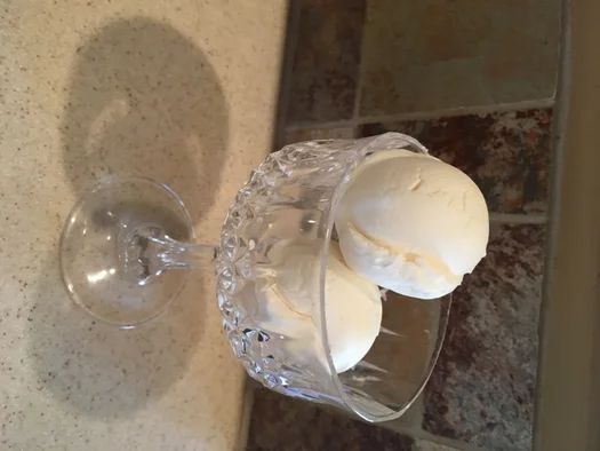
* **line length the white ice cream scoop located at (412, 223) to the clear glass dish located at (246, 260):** 6.0 cm.
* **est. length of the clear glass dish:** 14.1 cm.
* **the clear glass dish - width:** 7.9 cm.
